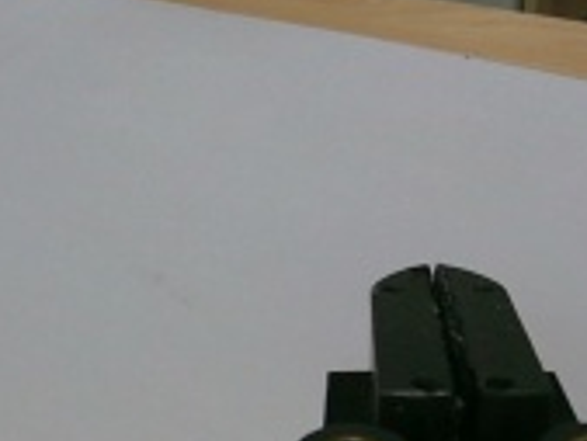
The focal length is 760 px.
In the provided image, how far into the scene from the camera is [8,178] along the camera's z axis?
0.31m

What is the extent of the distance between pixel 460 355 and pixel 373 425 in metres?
0.01

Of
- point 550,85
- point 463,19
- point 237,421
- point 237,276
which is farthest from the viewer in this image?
point 463,19

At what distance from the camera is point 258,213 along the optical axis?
265 millimetres

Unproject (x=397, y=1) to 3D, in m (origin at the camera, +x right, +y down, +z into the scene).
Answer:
(0.060, -0.124, 0.437)

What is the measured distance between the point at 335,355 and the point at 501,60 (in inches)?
8.37

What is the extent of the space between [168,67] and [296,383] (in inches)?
8.13

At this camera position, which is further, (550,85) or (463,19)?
(463,19)

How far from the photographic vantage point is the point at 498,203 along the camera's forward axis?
0.25 metres

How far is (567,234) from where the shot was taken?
0.765 feet

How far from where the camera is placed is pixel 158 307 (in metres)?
0.23

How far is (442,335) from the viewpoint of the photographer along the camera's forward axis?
3.44 inches

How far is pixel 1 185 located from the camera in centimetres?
30.2

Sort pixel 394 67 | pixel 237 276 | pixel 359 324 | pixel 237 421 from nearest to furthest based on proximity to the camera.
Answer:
pixel 237 421
pixel 359 324
pixel 237 276
pixel 394 67

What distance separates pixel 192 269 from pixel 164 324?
2.5 centimetres

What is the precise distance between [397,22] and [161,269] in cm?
22.7

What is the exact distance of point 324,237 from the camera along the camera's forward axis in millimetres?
250

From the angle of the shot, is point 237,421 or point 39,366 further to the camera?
point 39,366

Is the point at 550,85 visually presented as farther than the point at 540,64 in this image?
No

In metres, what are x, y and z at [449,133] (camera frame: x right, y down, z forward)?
(0.060, -0.033, 0.287)

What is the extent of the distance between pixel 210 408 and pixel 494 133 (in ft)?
0.50

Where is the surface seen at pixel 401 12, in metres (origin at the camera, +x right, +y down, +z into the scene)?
(0.061, -0.115, 0.424)

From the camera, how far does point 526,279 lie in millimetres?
220
